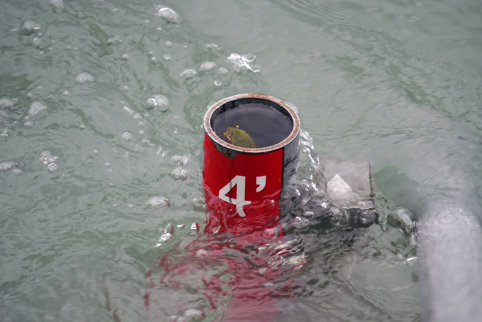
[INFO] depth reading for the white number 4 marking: 69.0 centimetres
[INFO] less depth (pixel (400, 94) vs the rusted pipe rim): The rusted pipe rim
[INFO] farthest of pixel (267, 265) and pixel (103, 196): Pixel (103, 196)
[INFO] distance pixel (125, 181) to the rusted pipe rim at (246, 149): 28.4 centimetres
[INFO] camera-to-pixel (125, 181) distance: 87.0 centimetres
